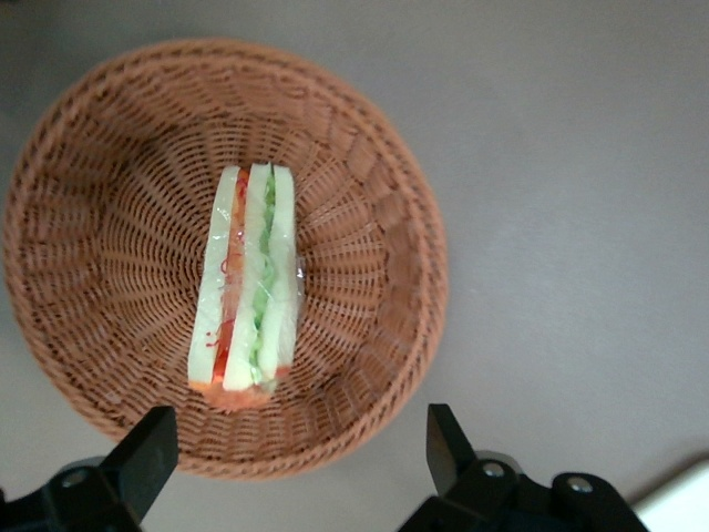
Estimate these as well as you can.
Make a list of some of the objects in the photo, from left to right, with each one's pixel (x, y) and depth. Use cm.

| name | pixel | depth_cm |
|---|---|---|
| brown wicker basket | [109, 201] | 31.2 |
| wrapped sandwich | [243, 343] | 21.8 |

